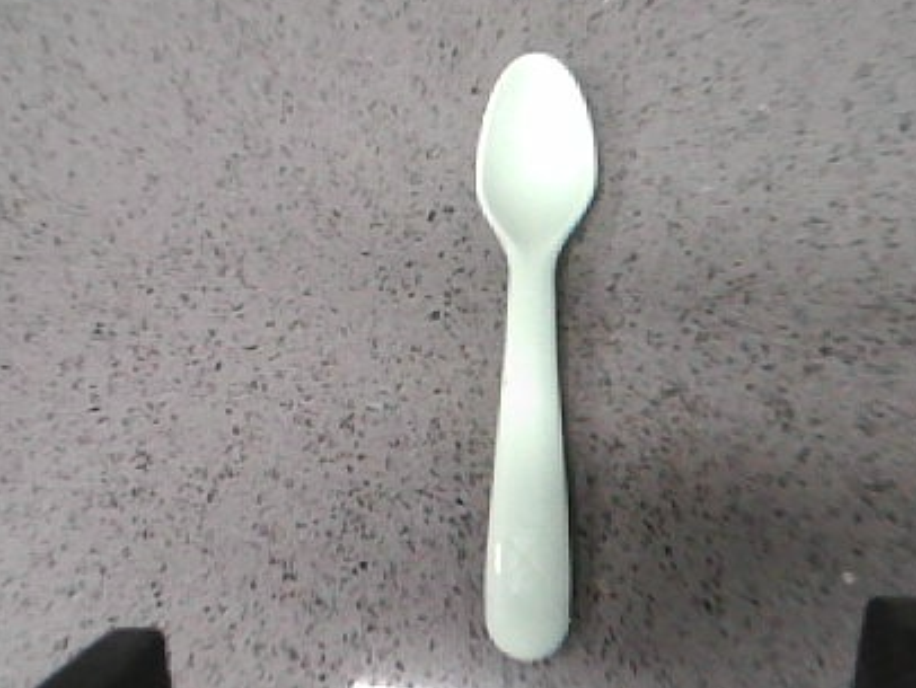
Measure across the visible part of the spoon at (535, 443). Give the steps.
True size ≈ 16.1 cm
Edge pixels: (535, 55), (535, 659)
Size in pixels = 659 - 55 = 604 px
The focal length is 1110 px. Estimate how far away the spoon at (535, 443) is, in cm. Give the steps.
Depth = focal length · true size / size in pixels = 1110 · 16.1 / 604 = 29.6 cm
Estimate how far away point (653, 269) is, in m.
0.30
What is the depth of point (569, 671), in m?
0.29
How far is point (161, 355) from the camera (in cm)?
31.8
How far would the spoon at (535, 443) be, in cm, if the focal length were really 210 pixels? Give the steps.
Depth = focal length · true size / size in pixels = 210 · 16.1 / 604 = 5.6 cm
